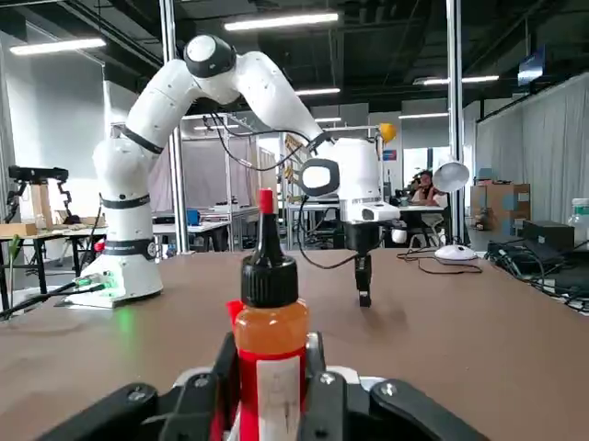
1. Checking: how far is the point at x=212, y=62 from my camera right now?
760 millimeters
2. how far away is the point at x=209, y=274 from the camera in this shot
1143 millimeters
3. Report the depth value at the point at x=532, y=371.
485 millimeters
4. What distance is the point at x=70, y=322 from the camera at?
747 millimeters
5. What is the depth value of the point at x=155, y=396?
110 millimeters
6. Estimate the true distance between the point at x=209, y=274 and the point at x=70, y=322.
446 millimeters
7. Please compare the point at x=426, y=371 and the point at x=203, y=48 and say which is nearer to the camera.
the point at x=426, y=371
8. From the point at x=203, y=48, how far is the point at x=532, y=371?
829 millimeters
